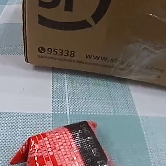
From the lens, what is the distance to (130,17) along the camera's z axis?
0.13 meters

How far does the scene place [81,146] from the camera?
91 millimetres

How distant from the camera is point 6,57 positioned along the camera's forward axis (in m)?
0.17

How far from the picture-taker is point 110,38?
0.14 m

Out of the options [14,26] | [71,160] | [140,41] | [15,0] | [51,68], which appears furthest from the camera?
[15,0]

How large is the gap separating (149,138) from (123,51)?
0.225 ft

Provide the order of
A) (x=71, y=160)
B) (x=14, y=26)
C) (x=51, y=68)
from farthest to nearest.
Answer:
(x=14, y=26), (x=51, y=68), (x=71, y=160)

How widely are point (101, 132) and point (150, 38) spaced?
79mm

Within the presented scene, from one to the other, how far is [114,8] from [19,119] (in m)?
0.10

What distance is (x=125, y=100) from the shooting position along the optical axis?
6.15 inches

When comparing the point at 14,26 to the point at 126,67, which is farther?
the point at 14,26

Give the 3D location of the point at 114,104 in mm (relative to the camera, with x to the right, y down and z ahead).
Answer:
(25, 17, 150)

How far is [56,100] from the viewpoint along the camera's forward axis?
0.14m

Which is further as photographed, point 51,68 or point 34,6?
point 51,68

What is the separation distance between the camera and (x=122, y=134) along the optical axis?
0.430 feet

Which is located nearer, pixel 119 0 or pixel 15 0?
pixel 119 0

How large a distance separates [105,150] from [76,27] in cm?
8.7

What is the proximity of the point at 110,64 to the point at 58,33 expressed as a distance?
0.05 metres

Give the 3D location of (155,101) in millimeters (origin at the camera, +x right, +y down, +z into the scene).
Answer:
(64, 14, 163)

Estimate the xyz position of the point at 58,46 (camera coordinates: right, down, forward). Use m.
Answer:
(-0.018, -0.028, 0.148)

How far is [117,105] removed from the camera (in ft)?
0.49

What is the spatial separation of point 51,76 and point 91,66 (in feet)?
0.11

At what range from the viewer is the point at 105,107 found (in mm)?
147
